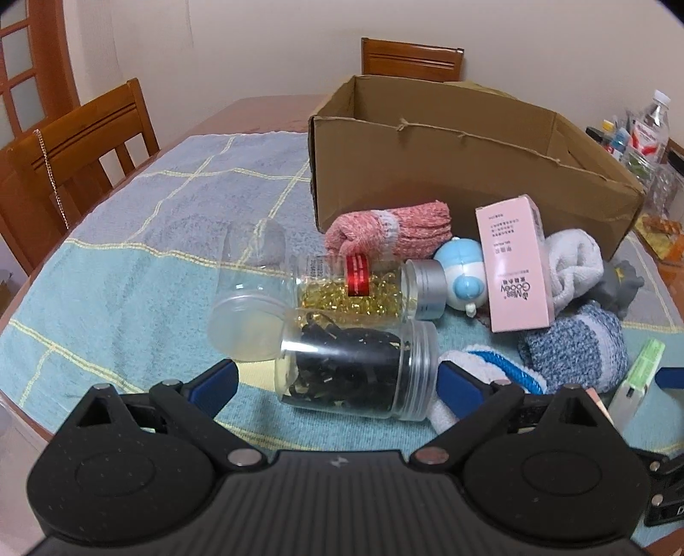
The depth of the point at <163, 256> is 25.8 centimetres.
The jar at <357, 368> has a depth from the camera of 14.3 centimetres.
In this image, the depth of the point at <550, 102> is roughly 92.2 centimetres.
Straight-line distance, the jar at <357, 368> to the point at <388, 199>: 14.0 centimetres.
From the viewpoint of this photo, the point at <103, 199> is 35.3 centimetres away.
